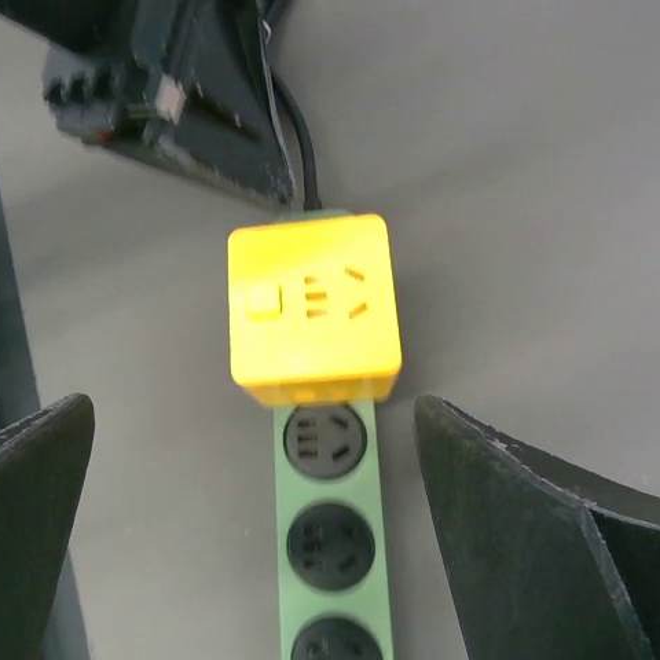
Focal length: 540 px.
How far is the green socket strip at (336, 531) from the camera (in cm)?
22.8
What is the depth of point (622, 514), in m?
0.072
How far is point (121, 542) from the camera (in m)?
0.269
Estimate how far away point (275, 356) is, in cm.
18.6
